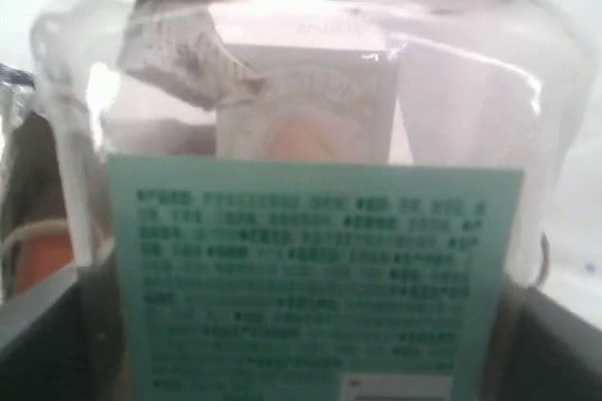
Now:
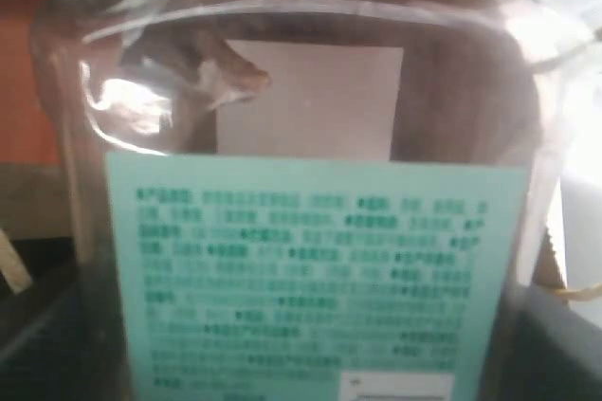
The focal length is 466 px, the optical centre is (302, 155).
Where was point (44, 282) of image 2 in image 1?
on the gripper
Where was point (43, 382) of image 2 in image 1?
on the gripper
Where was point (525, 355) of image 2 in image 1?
on the gripper
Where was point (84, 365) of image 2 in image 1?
on the gripper
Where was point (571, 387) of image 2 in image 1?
on the gripper
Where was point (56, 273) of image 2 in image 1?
on the gripper
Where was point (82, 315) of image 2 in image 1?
on the gripper
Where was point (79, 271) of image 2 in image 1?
on the gripper
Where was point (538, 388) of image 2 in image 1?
on the gripper
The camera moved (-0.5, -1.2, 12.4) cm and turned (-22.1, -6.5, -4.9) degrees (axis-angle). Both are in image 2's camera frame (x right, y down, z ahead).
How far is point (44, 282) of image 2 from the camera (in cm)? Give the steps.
In image 1: it moves with the camera, so can't triangulate
Depth by eye ≈ 8.9 cm
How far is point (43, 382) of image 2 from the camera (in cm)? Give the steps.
In image 1: it moves with the camera, so can't triangulate
Depth by eye ≈ 8.3 cm
